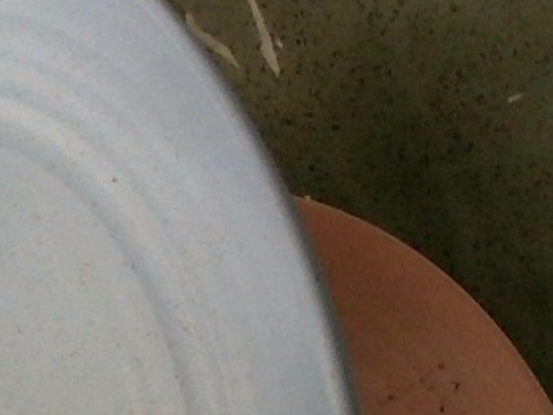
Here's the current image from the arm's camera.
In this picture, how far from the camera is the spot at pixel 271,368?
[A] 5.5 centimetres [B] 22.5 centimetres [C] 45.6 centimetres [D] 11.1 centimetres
[D] 11.1 centimetres
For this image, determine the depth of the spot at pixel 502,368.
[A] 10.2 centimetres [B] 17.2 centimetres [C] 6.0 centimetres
[B] 17.2 centimetres
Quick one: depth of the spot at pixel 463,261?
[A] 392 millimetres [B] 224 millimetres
[B] 224 millimetres
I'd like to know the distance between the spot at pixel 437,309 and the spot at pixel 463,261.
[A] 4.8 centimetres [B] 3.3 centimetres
[A] 4.8 centimetres
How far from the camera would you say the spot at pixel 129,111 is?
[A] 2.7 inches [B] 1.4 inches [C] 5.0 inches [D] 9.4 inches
[C] 5.0 inches
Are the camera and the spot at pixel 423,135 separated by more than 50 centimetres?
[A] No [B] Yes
[A] No
